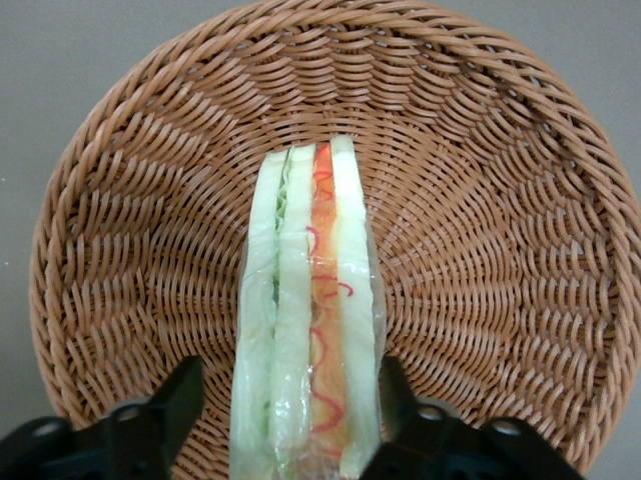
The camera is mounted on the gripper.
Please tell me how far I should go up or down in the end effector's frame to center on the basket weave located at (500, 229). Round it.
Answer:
The basket weave located at (500, 229) is 5 cm up.
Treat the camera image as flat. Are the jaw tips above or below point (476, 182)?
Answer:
In the camera image, the jaw tips are below point (476, 182).
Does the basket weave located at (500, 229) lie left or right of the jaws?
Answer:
Should be right.
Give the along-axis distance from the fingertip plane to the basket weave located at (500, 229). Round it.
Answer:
7 cm.
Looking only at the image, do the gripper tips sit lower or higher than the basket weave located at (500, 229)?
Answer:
In the image, the gripper tips appear lower than the basket weave located at (500, 229).
